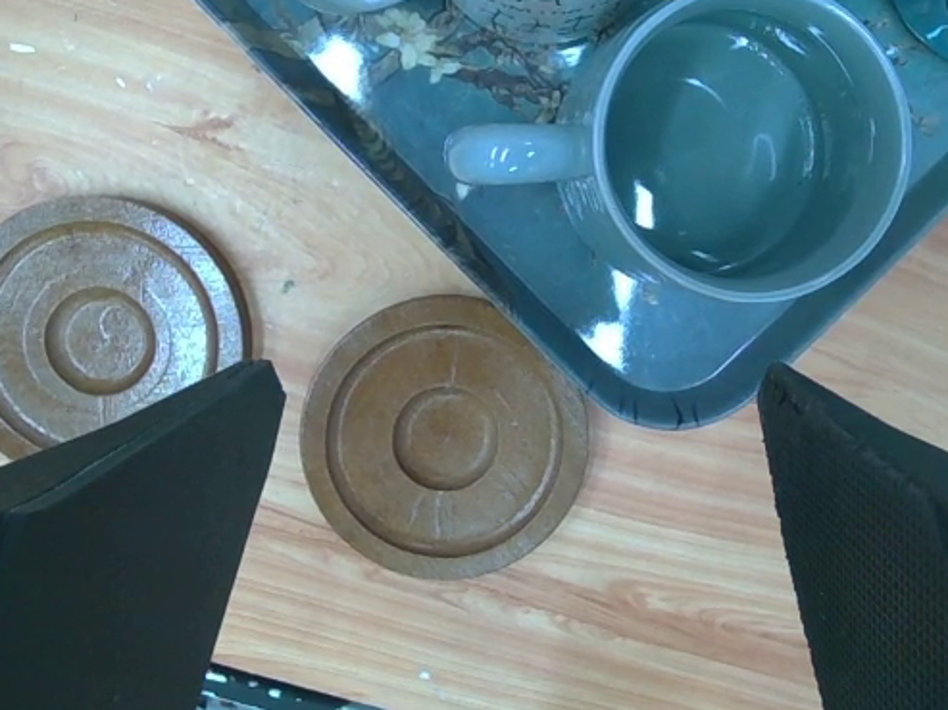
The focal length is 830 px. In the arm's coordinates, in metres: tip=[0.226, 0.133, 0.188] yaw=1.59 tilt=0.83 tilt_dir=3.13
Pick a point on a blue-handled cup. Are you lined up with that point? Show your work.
Blue-handled cup: pixel (722, 151)
Where the gripper would land if lowered straight down: (512, 308)
Offset right in the image: about 0.079 m
Offset up in the image: about 0.058 m
Image right, in the arm's axes = (cos(yaw), sin(yaw)) = (cos(1.59), sin(1.59)) = (-0.019, 1.000)
Image up, in the arm's axes = (-sin(yaw), cos(yaw)) = (-1.000, -0.019)
Move = offset right * image right + offset up * image up = 0.079 * (-0.019, 1.000) + 0.058 * (-1.000, -0.019) = (-0.060, 0.078) m
New position = tip + move = (0.226, 0.133) + (-0.060, 0.078) = (0.166, 0.211) m
Length of the move = sqrt((-0.060)^2 + 0.078^2) = 0.098 m
Lined up (within 0.02 m)? 0.098 >= 0.02, so no
